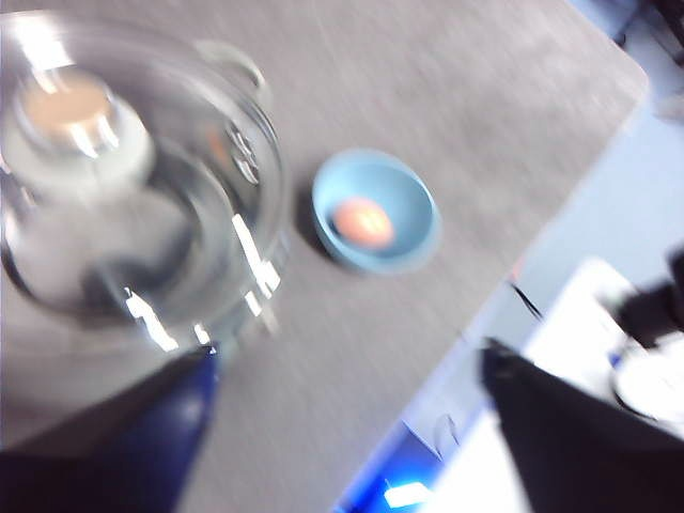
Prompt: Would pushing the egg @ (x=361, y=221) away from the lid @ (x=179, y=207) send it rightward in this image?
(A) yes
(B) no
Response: A

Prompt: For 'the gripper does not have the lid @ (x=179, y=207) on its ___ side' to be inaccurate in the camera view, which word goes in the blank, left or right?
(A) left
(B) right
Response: A

